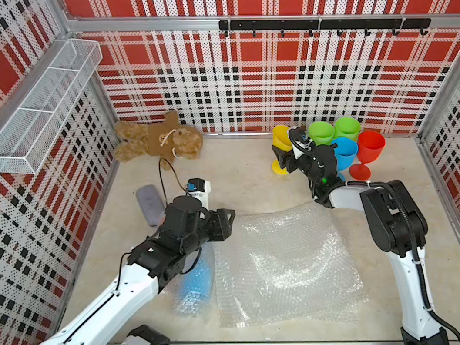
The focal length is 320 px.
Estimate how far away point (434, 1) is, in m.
0.89
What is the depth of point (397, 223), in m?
0.62
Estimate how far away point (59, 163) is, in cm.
90.4
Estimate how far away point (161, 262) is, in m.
0.56
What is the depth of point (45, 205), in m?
0.84
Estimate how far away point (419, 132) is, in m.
1.26
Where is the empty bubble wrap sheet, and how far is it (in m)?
(293, 265), 0.869 m
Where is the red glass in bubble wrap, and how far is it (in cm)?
(370, 147), 98.0 cm
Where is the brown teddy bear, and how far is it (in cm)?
(167, 140), 111.3 cm
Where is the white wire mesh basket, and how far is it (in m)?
(16, 145), 0.697 m
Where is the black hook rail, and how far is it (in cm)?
(339, 25), 89.8 cm
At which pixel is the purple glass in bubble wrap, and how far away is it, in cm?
(148, 194), 104.3 cm
